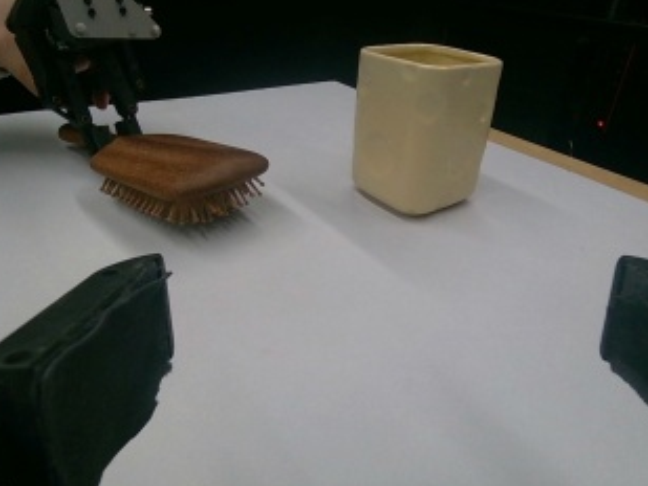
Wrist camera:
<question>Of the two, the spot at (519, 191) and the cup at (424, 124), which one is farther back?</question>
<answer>The spot at (519, 191)</answer>
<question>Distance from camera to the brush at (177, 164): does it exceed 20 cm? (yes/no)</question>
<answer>Yes</answer>
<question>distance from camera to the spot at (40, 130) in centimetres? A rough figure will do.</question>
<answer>46 cm</answer>
